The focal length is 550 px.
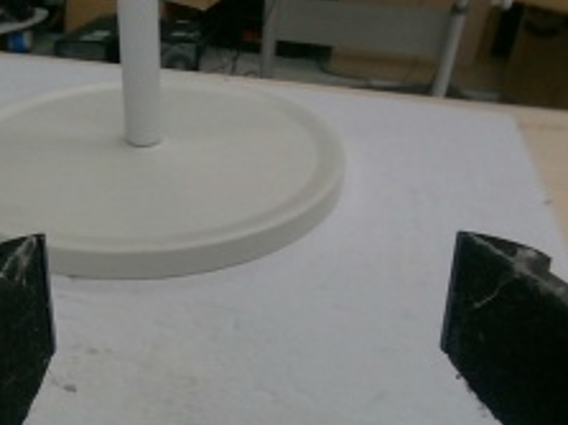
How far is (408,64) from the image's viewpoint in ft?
7.74

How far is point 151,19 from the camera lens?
253 millimetres

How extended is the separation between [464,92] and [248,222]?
2342 millimetres

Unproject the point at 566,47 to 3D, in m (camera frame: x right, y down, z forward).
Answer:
(0.894, -0.529, 1.997)

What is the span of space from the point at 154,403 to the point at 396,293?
0.328ft

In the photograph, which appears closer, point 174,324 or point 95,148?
point 174,324

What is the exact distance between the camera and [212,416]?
6.04 inches

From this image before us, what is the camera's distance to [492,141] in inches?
13.71

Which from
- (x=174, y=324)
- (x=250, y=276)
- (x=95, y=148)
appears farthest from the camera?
(x=95, y=148)

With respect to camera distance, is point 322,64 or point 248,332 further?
point 322,64

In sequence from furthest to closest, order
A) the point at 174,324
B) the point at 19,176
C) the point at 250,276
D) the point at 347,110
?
the point at 347,110, the point at 19,176, the point at 250,276, the point at 174,324

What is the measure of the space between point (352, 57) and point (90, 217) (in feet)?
8.01

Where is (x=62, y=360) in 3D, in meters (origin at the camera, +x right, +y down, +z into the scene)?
(-0.070, 0.047, 0.164)

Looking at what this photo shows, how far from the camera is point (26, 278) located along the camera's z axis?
0.09m

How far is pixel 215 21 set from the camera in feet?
8.19

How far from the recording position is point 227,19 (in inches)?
103.12

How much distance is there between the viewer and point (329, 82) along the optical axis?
8.149 ft

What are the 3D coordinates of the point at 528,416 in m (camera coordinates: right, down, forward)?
(0.035, 0.029, 0.084)

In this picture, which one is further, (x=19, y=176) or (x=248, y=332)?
(x=19, y=176)

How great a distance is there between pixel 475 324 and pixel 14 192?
7.86 inches

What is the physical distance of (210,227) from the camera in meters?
0.22

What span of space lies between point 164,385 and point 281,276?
0.07 metres

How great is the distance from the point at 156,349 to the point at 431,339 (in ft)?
0.30
